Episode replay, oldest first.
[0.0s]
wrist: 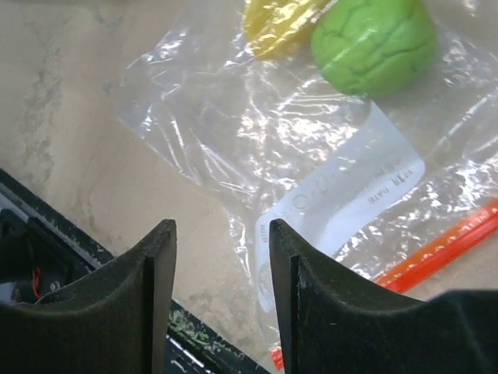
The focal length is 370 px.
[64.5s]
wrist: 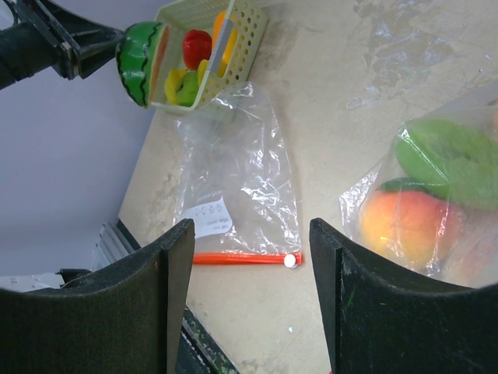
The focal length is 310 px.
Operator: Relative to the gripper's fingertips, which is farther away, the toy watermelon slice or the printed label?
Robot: the toy watermelon slice
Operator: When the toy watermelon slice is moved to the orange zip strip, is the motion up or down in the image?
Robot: down
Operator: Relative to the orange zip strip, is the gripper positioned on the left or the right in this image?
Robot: right
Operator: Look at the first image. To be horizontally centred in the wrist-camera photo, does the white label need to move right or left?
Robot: left
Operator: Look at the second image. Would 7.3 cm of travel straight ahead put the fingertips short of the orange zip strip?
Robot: yes
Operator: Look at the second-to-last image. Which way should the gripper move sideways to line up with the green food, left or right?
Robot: right
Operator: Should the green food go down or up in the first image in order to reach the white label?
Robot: down
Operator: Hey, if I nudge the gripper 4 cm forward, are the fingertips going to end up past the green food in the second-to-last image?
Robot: no
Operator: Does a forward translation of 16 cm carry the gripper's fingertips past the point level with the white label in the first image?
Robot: yes
